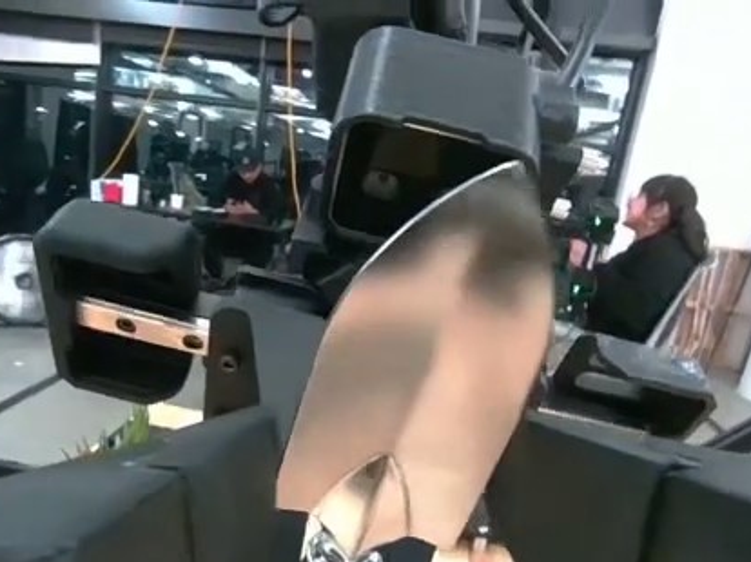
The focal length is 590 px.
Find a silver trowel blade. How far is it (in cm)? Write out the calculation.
Position in the image: (429, 356)
Opposite edges: (333, 318), (526, 395)
Span in the image = sqrt((526 - 333)^2 + (395 - 318)^2) = 208 px
Physical span: about 3.1 cm
Depth = focal length * physical span / span in the image = 590 * 3.1 / 208 = 8.8 cm
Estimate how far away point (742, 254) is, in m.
3.738
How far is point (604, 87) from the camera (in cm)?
378.9
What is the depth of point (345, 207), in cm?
15.2
